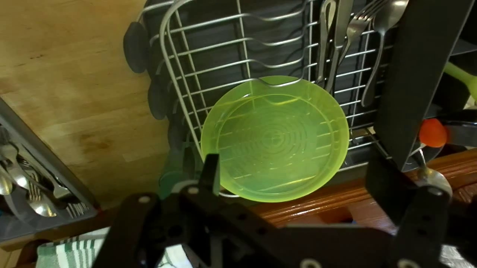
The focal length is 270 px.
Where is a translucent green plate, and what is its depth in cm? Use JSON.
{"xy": [275, 127], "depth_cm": 37.1}
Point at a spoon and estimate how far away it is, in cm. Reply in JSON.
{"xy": [386, 19], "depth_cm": 35.8}
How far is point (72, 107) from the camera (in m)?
0.420
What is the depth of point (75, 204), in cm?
50.7
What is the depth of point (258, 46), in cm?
36.1
